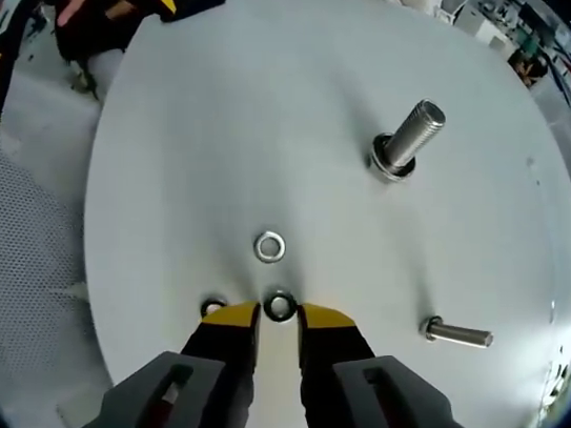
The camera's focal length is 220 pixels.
Give your best guess for how wide the small washer at (268, 236) is. (in centimeters)
About 1.9 centimetres across.

